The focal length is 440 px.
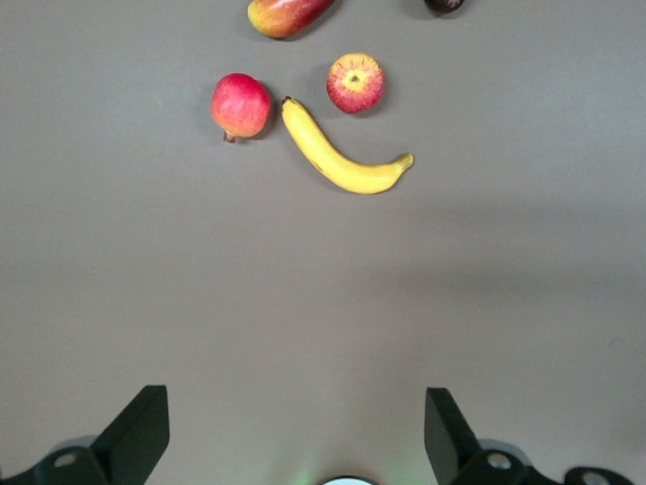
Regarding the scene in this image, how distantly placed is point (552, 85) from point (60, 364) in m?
0.863

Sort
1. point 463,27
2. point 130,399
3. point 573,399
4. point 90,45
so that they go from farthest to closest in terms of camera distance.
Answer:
point 130,399, point 573,399, point 90,45, point 463,27

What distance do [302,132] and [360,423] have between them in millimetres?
467

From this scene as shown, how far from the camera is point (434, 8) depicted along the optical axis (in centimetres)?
54.0

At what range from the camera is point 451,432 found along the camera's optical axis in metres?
0.119

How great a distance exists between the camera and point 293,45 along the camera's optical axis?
0.591m

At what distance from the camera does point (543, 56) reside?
0.572m

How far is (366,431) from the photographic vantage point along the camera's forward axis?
2.328 feet

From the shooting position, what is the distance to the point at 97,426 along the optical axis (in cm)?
74.4

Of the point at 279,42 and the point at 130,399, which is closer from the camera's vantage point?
the point at 279,42

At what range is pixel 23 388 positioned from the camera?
0.737 metres

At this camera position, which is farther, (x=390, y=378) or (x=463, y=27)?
(x=390, y=378)

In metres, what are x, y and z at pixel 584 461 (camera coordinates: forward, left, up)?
(0.695, -0.422, -0.354)

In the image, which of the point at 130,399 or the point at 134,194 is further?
the point at 130,399

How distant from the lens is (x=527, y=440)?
2.274ft

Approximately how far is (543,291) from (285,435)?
1.536ft

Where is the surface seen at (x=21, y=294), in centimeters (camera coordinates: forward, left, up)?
(69.8, 48.5, -8.4)

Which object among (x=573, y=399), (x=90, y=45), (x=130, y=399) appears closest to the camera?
(x=90, y=45)

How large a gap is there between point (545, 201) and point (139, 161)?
0.585 metres

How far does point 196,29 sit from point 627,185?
630 millimetres

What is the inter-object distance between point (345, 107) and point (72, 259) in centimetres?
48.1

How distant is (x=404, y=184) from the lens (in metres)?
0.620

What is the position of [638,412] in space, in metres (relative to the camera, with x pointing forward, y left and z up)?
(0.670, -0.490, -0.264)
